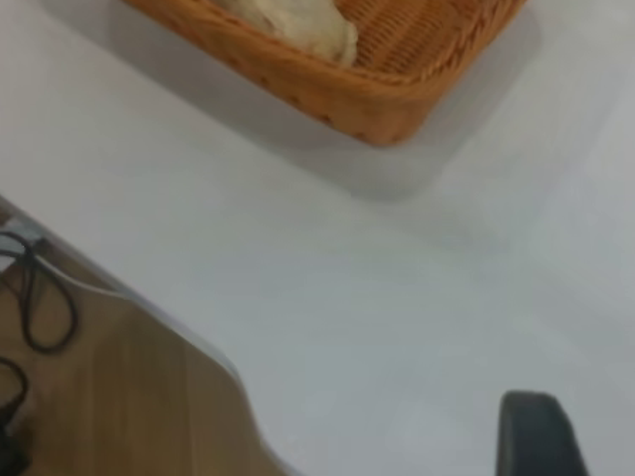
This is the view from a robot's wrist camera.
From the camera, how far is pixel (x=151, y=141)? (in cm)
51.9 cm, roughly.
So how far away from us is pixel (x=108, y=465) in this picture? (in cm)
135.0 cm from the camera.
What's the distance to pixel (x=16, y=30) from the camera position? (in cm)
That's 55.9 cm.
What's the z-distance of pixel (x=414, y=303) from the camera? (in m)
Approximately 0.471 m.
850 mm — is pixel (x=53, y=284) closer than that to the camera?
No.
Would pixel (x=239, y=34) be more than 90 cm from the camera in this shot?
No.
